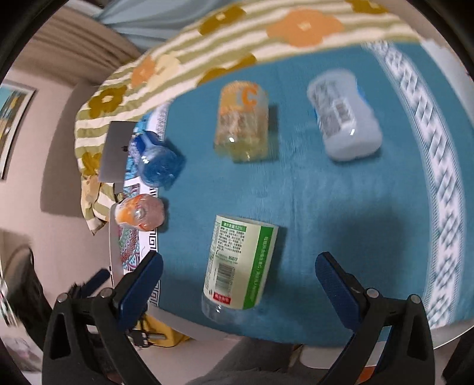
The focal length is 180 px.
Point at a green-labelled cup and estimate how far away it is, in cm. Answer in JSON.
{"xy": [240, 269], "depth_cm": 14.7}
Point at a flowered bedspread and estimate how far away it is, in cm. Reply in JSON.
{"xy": [166, 67], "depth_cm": 67.3}
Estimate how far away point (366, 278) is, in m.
0.14
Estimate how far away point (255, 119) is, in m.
0.17
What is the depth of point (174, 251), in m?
0.26
